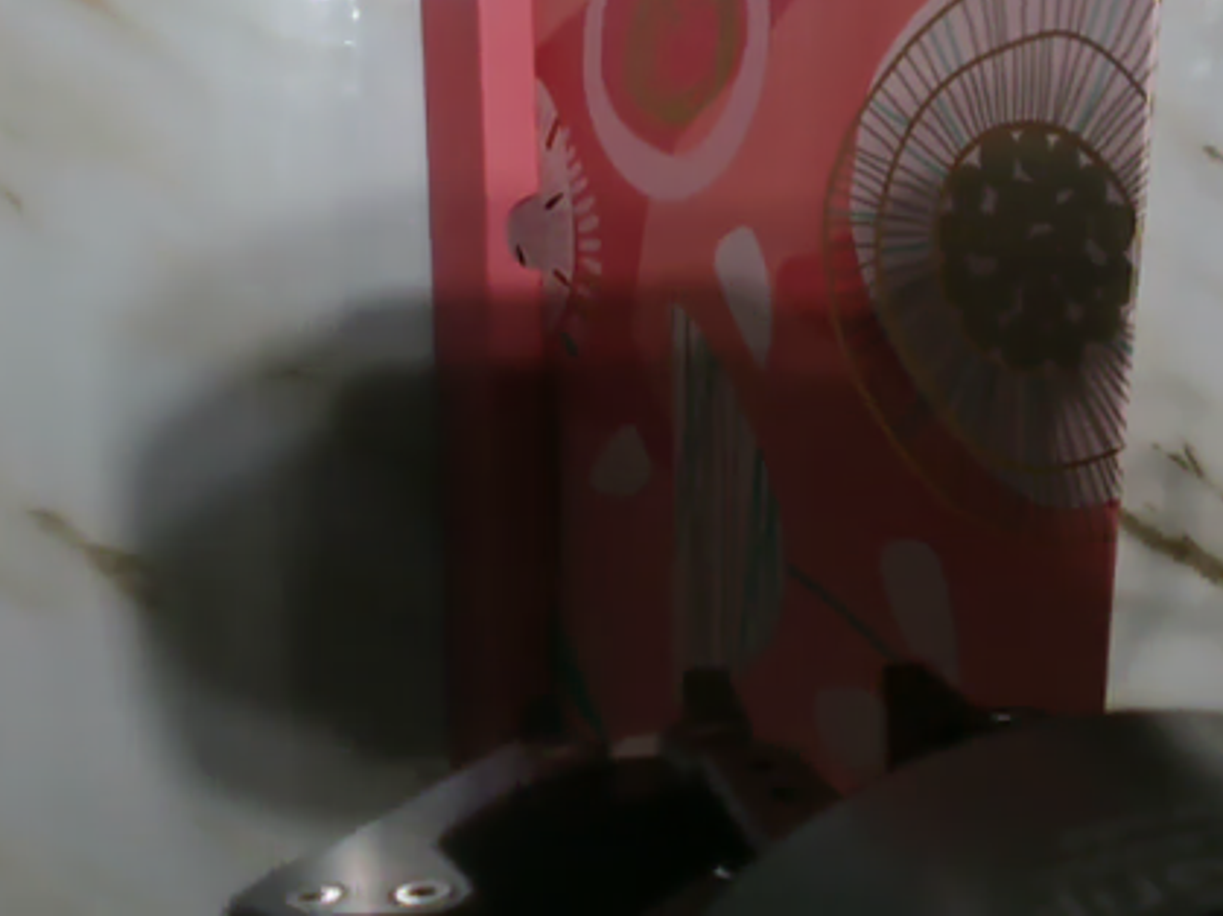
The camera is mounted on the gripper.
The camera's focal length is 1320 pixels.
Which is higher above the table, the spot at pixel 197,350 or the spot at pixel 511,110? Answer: It's the spot at pixel 511,110.
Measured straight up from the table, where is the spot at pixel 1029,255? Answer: Its height is 182 millimeters.
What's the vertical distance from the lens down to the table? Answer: The camera is at 404 millimeters.
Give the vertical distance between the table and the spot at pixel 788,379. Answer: Its height is 125 millimeters.
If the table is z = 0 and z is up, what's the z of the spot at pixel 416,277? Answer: It's 0 millimeters up.
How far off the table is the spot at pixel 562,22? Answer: Its height is 40 millimeters.
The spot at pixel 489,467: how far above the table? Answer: Its height is 22 millimeters.
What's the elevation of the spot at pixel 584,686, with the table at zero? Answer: It's 44 millimeters up.
